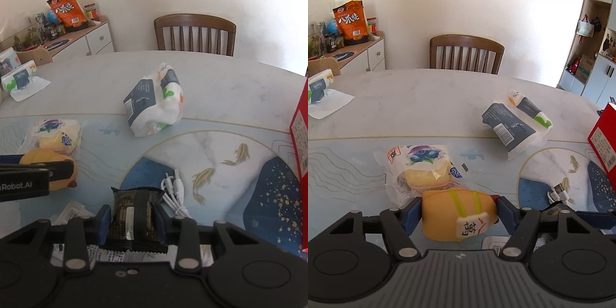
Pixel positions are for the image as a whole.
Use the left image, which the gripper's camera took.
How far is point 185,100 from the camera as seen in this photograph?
323 millimetres

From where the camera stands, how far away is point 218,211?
19.1 centimetres

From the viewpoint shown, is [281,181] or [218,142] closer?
[281,181]

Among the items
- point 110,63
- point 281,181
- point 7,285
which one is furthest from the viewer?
point 110,63

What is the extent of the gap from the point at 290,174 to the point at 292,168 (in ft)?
0.04

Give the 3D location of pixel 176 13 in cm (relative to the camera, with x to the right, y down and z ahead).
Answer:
(15.0, -79.5, 86.7)

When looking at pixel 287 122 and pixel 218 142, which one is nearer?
pixel 218 142

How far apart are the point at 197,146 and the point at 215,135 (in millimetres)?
37

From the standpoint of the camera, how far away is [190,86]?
0.35m

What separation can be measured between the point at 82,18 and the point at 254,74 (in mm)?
904

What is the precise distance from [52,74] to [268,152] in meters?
0.58

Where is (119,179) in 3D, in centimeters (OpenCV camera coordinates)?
(-4.2, 3.1, 22.7)

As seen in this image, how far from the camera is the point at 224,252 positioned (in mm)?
62

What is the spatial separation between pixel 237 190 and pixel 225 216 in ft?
0.12

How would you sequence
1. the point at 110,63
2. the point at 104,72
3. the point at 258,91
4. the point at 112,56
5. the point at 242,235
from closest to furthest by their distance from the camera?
1. the point at 242,235
2. the point at 258,91
3. the point at 104,72
4. the point at 110,63
5. the point at 112,56

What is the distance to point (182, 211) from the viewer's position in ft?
0.61

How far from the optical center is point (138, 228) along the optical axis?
0.401ft

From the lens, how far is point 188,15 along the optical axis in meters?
0.83

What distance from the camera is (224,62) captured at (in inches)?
16.88

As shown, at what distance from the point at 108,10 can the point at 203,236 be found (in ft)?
4.11

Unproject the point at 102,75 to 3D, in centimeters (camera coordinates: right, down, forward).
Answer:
(-11.8, -19.0, 42.1)

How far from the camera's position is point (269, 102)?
1.023 ft

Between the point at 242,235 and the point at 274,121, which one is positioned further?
the point at 274,121
